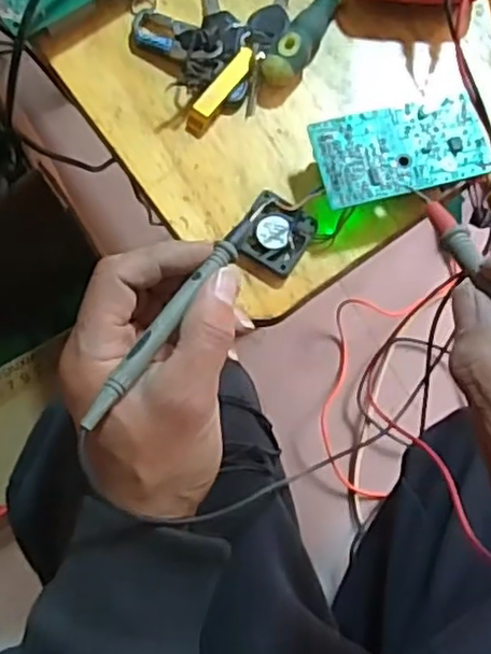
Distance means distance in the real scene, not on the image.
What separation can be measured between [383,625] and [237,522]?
0.968ft

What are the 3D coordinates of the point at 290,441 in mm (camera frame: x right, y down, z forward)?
(61, 149, 954)

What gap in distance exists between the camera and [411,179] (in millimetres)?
399

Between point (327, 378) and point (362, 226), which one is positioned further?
point (327, 378)

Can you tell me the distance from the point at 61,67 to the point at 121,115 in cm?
5.2

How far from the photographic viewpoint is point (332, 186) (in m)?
0.399

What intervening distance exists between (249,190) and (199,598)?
228 mm

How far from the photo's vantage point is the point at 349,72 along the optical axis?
17.72 inches

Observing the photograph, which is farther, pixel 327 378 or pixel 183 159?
pixel 327 378

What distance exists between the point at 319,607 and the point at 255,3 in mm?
393

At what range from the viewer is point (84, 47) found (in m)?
0.453

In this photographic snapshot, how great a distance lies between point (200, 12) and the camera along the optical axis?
0.453 metres

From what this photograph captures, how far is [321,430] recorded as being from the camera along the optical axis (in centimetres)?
90.7

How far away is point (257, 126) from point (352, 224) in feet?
0.286

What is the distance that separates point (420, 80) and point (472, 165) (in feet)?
0.277

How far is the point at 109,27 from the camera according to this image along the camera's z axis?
0.453m

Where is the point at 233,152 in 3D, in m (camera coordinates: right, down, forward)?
(-0.007, -0.110, 0.437)

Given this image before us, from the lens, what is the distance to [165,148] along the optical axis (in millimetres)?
437

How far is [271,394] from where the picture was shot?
0.955 meters

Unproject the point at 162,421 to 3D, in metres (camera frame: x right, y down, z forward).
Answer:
(-0.036, 0.040, 0.316)
